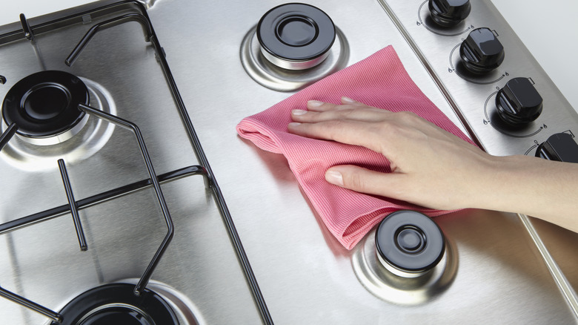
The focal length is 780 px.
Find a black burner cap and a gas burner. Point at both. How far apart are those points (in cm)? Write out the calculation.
Black burner cap: pixel (296, 32), depth ≈ 70.2 cm
Gas burner: pixel (293, 47), depth ≈ 68.9 cm
Offset in the image plane ≈ 1.6 cm
Depth offset = 70.2 - 68.9 = 1.3 cm
Total distance = √(offset in the image plane² + depth offset²) = √(1.6² + 1.3²) = 2.1 cm
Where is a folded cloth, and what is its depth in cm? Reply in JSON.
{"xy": [325, 155], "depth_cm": 63.4}
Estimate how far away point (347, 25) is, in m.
0.733
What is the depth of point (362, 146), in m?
0.645
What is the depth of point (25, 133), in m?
0.636
